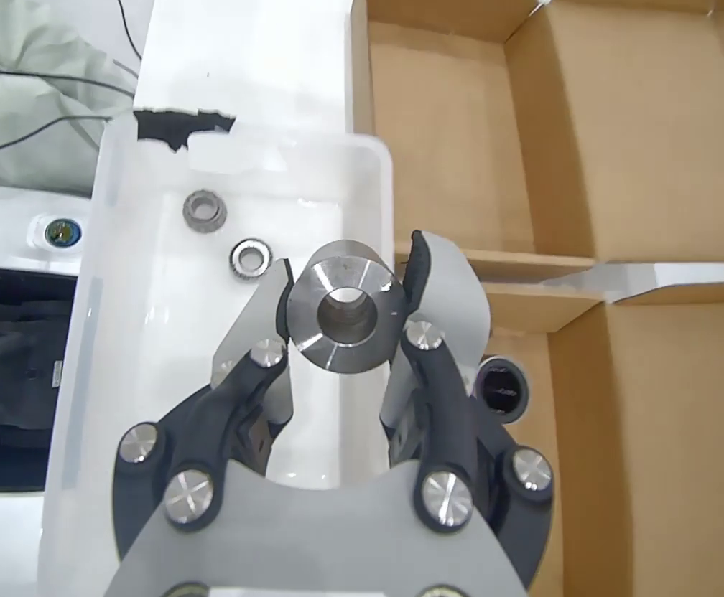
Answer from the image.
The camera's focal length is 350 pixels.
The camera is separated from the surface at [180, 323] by 282 mm.
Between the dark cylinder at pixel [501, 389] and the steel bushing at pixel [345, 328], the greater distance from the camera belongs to the dark cylinder.
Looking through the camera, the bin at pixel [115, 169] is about 204 mm away.
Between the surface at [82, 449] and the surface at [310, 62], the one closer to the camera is the surface at [82, 449].
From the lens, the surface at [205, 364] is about 283 mm away.
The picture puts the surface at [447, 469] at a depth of 65 mm.
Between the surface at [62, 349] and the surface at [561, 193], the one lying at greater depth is the surface at [62, 349].
